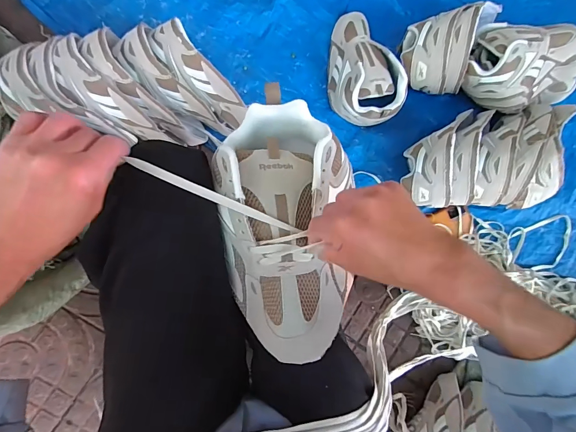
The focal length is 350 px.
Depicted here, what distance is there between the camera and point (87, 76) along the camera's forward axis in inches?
21.08

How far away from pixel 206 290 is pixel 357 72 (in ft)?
1.73

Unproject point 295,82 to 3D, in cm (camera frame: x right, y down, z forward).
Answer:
(1.5, -28.6, 74.4)

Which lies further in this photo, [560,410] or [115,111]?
[115,111]

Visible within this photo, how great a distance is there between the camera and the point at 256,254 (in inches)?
12.64

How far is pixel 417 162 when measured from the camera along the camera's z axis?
66.5 centimetres

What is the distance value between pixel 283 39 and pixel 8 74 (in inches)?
19.64

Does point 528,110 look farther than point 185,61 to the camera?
Yes

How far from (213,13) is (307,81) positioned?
241 millimetres

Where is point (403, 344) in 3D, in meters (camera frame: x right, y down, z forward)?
(0.252, 0.281, 0.759)

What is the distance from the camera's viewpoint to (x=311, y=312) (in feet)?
1.04

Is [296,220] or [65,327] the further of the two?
[65,327]

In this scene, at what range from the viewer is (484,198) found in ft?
2.21

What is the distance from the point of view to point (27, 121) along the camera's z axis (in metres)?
0.25

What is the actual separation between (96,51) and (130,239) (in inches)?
15.63

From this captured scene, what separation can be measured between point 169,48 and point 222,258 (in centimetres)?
40.6

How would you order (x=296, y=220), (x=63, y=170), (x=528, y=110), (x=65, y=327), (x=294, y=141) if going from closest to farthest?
1. (x=63, y=170)
2. (x=296, y=220)
3. (x=294, y=141)
4. (x=65, y=327)
5. (x=528, y=110)

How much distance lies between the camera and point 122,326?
31.8 cm

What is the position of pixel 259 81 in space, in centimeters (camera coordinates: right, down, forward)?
(-5.9, -28.1, 72.7)

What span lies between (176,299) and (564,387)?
308 millimetres

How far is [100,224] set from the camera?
29.9cm

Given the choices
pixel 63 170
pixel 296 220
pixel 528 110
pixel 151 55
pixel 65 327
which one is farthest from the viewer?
pixel 528 110

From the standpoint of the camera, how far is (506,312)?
0.770 ft
